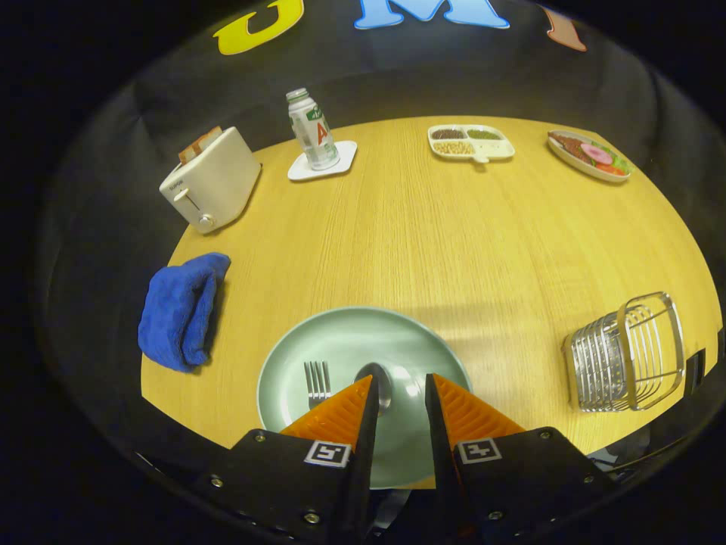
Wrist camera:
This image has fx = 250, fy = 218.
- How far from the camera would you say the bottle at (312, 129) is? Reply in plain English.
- Approximately 36.0 cm.
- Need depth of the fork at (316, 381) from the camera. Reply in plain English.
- That's 22.1 cm.
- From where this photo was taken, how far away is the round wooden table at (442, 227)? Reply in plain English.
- I'd estimate 30.6 cm.
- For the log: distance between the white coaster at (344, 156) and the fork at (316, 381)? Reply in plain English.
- ~45.4 cm
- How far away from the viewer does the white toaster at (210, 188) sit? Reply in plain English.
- About 35.6 cm.
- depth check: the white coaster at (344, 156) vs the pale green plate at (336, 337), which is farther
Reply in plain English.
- Looks like the white coaster.
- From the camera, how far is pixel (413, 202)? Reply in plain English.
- I'd say 34.5 cm.
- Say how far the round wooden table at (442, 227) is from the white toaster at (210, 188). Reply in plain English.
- approx 39.7 cm
